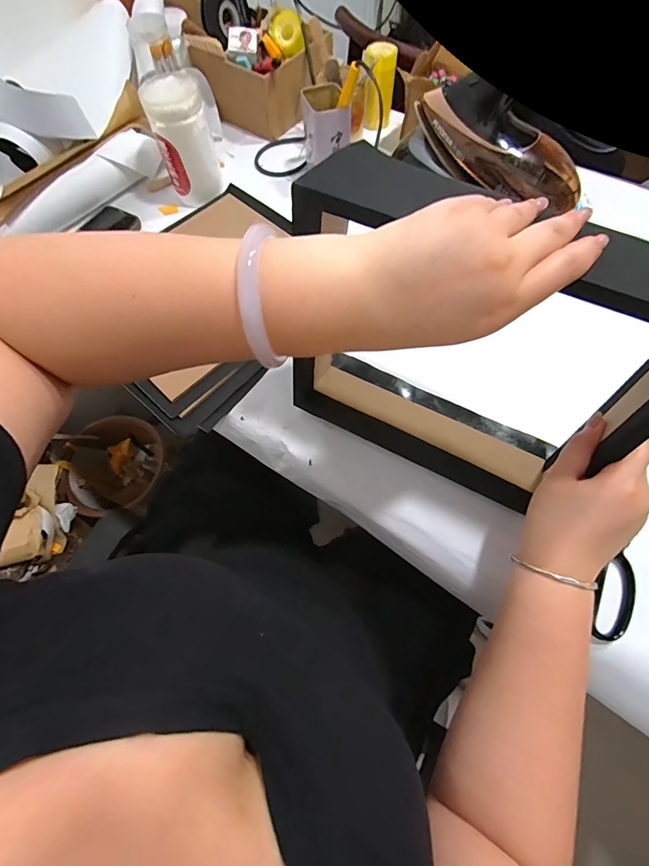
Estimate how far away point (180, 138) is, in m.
0.555
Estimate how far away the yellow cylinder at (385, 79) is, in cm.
67.6
